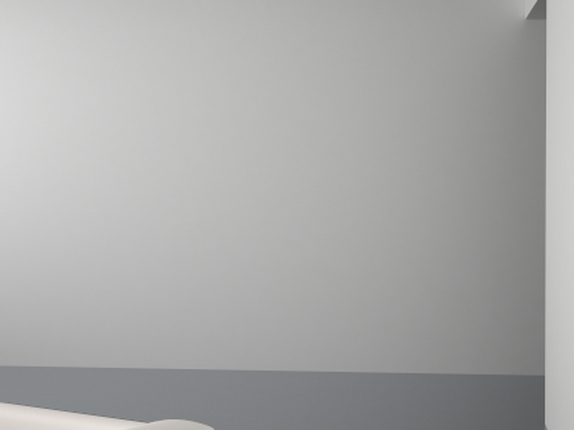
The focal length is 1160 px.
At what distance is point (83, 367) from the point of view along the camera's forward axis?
25.5 feet

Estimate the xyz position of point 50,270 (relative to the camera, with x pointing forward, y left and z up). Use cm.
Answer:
(778, 157, -37)

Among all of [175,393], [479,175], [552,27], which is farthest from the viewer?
[479,175]

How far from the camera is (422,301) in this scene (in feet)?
24.6

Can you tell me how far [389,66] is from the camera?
24.4ft

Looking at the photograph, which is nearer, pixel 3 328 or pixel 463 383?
pixel 463 383

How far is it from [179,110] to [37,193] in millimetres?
1103

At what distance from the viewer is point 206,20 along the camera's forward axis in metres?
7.58

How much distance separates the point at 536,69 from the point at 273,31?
1.70 meters

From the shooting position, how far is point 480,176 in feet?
24.3

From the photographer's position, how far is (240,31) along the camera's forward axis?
24.8 feet

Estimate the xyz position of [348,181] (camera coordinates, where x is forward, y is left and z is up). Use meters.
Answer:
(7.51, -0.40, 0.22)

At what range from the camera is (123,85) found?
7671 mm

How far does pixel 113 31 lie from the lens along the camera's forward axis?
302 inches

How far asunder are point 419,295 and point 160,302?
5.58 ft

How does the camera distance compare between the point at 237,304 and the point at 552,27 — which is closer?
the point at 552,27

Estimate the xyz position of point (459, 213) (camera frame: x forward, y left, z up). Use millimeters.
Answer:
(7434, -1106, 10)

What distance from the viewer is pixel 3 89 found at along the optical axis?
25.5 ft

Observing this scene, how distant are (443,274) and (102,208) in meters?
2.28

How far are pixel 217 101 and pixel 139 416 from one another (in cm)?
228

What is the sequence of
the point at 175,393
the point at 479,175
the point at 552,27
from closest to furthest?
the point at 552,27 → the point at 175,393 → the point at 479,175

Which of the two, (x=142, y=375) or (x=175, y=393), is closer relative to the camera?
(x=175, y=393)

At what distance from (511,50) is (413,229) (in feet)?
4.25
